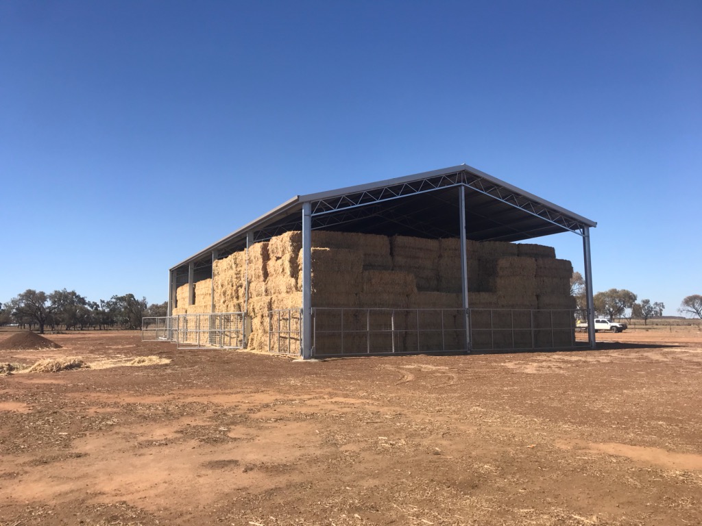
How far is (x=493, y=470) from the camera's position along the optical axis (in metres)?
5.95

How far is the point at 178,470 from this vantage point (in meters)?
6.01

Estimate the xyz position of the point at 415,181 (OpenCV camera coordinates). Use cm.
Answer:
(328, -419, 2556)

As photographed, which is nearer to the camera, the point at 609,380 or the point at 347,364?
the point at 609,380

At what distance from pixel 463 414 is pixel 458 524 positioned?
5128 millimetres

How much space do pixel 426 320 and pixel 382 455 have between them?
67.2 ft

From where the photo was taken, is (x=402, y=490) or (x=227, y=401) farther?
(x=227, y=401)

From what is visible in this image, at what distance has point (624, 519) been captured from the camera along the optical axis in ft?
14.8

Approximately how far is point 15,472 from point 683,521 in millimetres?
7119

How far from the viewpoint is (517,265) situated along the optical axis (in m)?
29.4

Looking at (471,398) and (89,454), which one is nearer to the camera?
(89,454)

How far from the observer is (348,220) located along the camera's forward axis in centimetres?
3341

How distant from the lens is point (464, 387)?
13.2 m

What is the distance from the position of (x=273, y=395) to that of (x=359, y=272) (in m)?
13.3

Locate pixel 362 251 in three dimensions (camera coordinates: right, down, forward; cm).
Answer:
(63, -60, 2639)

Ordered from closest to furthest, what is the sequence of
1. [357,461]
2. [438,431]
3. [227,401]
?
1. [357,461]
2. [438,431]
3. [227,401]

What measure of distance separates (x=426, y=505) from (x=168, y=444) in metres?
4.18

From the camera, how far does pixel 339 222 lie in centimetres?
3328

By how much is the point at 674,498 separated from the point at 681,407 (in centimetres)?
603

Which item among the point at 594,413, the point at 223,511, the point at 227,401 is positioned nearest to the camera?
the point at 223,511

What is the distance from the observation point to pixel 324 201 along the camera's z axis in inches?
937

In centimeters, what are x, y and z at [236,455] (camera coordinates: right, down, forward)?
(-152, 257, 664)

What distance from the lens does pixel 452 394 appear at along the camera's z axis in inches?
477
